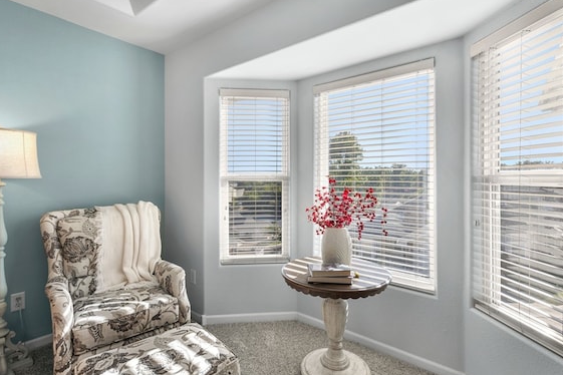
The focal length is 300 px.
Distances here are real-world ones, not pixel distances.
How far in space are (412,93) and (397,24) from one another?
509mm

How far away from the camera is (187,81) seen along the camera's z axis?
2750mm

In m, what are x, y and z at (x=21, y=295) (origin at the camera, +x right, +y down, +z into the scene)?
(-1.90, 0.79, 2.16)

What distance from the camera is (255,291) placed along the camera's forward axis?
8.76ft

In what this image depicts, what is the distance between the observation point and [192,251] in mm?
2743

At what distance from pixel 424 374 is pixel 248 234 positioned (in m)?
1.65

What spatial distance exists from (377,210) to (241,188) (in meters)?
1.21

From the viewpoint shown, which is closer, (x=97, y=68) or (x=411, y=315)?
(x=411, y=315)

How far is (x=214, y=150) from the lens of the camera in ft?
8.66

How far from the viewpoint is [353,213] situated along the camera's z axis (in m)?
2.11

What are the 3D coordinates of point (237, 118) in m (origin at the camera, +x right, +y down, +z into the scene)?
(-0.40, -0.63, 2.68)

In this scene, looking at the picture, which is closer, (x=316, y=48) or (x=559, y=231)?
(x=559, y=231)

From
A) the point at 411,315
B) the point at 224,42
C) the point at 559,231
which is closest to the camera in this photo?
the point at 559,231

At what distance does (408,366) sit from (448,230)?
972 millimetres

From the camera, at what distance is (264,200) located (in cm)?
272

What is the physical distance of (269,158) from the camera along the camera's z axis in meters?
2.70

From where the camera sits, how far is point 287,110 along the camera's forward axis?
8.89 ft

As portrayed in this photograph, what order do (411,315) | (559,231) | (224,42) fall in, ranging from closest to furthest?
(559,231), (411,315), (224,42)

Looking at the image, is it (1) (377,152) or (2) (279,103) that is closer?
(1) (377,152)

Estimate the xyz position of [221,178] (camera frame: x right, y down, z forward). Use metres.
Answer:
(-0.55, -0.08, 2.69)

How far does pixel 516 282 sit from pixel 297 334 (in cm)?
157

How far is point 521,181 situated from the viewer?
1.51 meters

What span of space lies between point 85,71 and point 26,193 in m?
1.07
